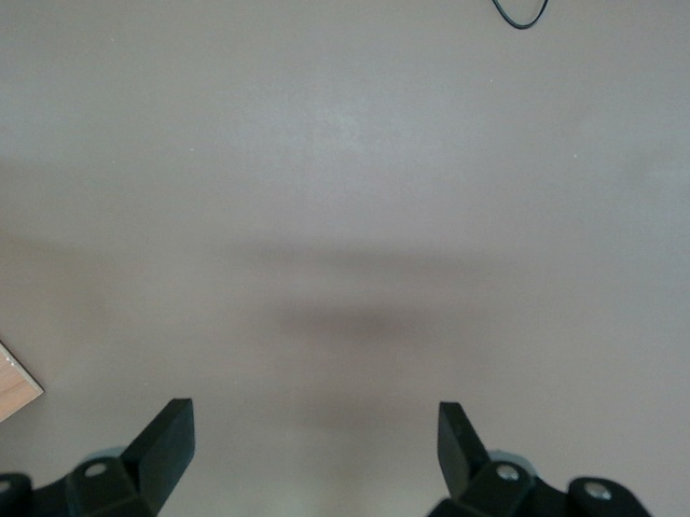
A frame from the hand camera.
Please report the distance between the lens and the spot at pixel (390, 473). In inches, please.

25.0in.

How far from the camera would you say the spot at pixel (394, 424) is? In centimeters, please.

62.3cm.

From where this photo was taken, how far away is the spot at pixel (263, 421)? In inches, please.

24.4in.

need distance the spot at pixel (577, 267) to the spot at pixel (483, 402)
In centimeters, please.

22.9cm.

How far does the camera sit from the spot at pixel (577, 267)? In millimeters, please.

576mm.

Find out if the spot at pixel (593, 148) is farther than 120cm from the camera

Nope.

